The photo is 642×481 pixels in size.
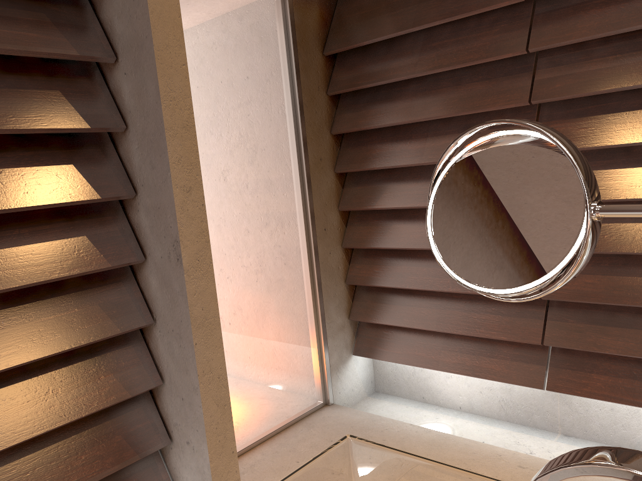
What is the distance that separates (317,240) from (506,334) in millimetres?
953

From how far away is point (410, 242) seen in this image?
255 centimetres

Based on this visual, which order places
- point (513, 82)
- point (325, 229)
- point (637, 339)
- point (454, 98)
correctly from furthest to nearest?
point (325, 229) → point (454, 98) → point (513, 82) → point (637, 339)

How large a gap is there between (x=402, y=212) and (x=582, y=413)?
3.79 ft

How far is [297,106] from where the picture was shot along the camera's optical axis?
258 centimetres

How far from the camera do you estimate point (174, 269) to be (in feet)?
5.06

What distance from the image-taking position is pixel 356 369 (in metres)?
2.92

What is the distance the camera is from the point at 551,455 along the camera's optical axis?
225 cm

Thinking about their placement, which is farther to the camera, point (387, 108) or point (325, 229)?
point (325, 229)

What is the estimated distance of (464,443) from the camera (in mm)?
2269

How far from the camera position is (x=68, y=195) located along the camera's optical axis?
1.46 m

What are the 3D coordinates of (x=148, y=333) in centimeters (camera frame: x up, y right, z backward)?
(-28, -53, -169)

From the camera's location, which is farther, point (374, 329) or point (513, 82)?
point (374, 329)

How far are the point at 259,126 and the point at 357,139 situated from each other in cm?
54

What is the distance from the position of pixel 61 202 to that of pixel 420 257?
164 centimetres

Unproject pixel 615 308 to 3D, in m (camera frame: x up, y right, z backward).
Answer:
(-0.26, 1.11, -2.09)

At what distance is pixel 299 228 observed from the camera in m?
2.63

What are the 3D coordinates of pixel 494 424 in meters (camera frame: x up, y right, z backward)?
(-0.84, 0.80, -2.55)

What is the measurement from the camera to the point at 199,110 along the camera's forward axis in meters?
2.19

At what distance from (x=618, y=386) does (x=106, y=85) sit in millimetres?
2048

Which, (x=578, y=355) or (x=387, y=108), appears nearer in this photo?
(x=578, y=355)

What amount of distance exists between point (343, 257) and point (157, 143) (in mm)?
1483

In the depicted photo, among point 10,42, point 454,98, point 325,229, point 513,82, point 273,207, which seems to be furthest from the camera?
point 325,229
